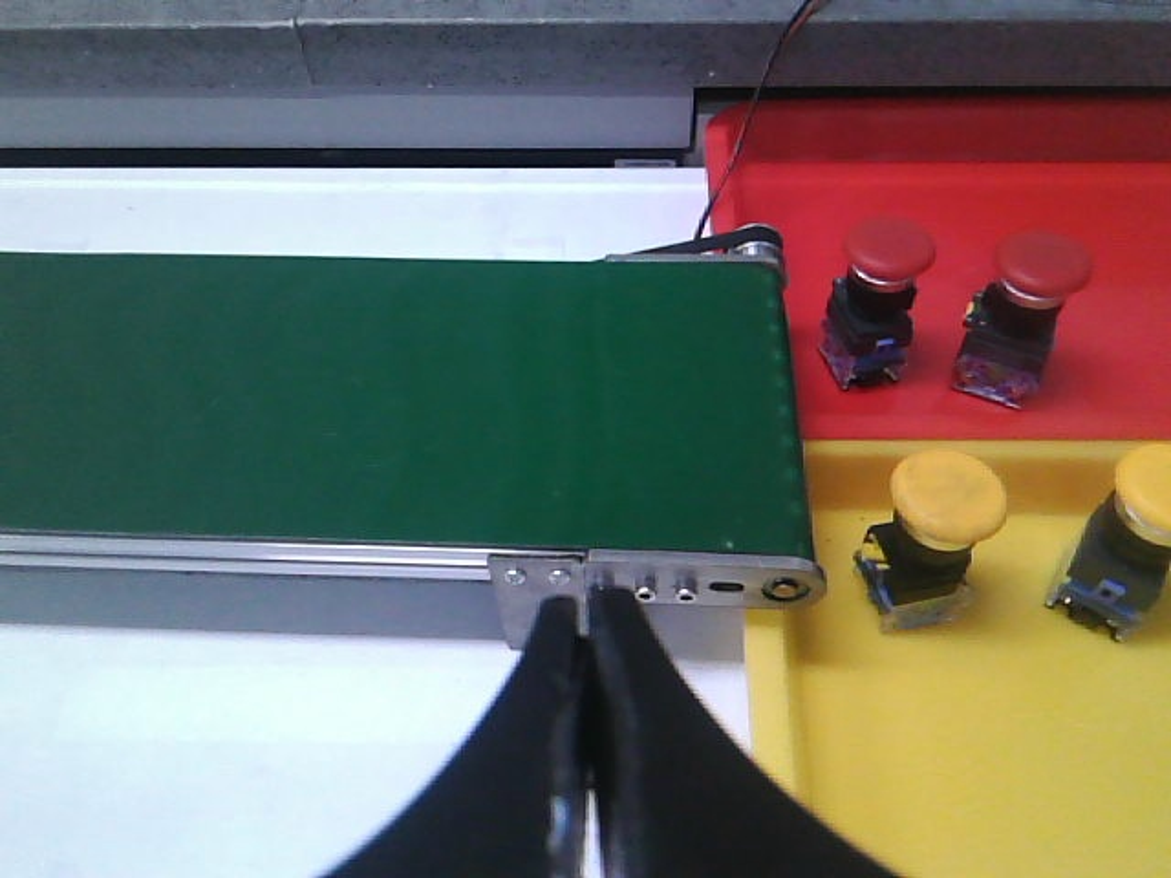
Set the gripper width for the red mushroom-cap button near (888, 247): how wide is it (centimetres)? 4
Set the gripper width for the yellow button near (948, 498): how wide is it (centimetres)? 4
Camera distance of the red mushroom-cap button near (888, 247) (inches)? 15
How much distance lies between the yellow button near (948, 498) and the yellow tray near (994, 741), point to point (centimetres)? 10
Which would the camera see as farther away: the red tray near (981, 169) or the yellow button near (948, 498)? red tray
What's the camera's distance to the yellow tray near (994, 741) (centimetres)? 33
